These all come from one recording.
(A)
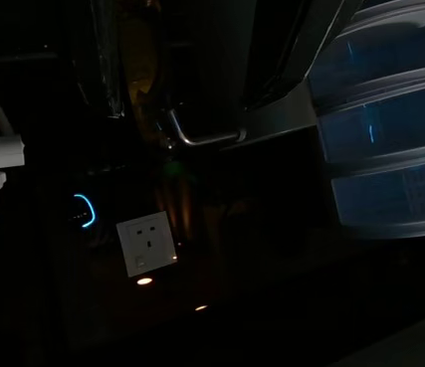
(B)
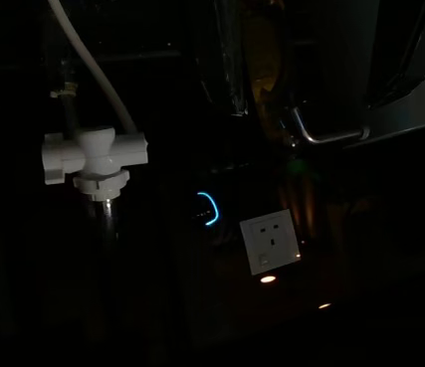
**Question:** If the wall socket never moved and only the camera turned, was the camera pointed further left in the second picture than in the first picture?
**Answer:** Yes.

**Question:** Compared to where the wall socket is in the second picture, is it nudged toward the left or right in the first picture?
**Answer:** Left.

